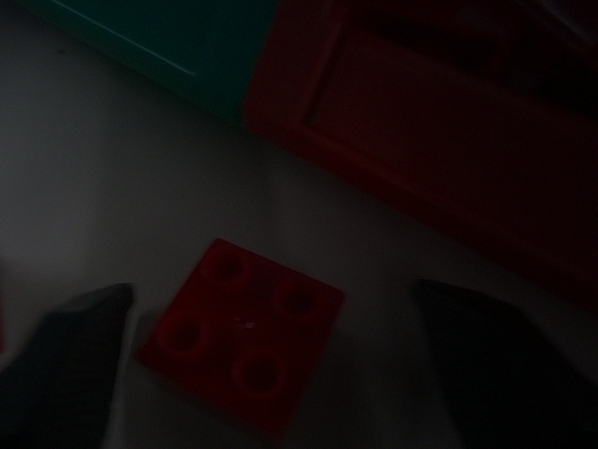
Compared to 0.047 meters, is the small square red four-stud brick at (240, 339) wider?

No.

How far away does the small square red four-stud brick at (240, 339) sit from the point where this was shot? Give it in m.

0.085 meters.

